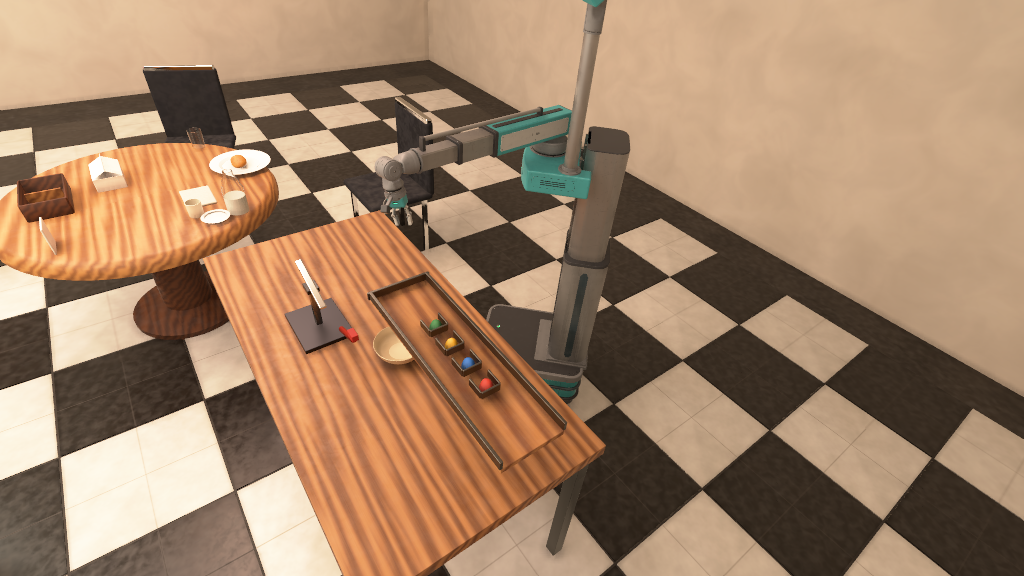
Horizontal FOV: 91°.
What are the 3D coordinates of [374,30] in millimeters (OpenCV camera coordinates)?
(-1839, -3445, 6747)

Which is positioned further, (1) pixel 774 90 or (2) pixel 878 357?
(1) pixel 774 90

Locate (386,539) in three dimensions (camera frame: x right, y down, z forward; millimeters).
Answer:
(-343, 687, 1378)

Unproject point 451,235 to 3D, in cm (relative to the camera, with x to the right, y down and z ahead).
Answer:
(-47.2, -41.0, 393.9)

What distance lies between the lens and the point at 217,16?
18.550 feet

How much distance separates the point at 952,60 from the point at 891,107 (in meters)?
0.36

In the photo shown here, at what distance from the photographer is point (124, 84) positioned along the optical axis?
549.7cm

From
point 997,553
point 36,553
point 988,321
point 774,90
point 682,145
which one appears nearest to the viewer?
point 36,553

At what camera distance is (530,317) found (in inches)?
113.96

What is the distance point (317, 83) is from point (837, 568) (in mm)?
6788

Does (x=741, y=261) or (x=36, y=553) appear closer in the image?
(x=36, y=553)

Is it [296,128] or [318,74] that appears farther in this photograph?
[318,74]

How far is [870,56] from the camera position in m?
3.14

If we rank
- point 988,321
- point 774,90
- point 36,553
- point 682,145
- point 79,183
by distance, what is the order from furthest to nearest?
point 682,145 > point 774,90 > point 988,321 > point 79,183 > point 36,553

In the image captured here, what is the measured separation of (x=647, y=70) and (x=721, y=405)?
3.07 metres

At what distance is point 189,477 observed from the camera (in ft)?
7.49

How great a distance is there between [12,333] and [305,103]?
3.78m

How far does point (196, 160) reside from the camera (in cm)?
292.3

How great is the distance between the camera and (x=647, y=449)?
2584 mm

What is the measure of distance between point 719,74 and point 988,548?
11.015 feet

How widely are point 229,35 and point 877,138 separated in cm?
647.5

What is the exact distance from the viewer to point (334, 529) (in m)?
1.39

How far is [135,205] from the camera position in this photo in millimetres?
2521
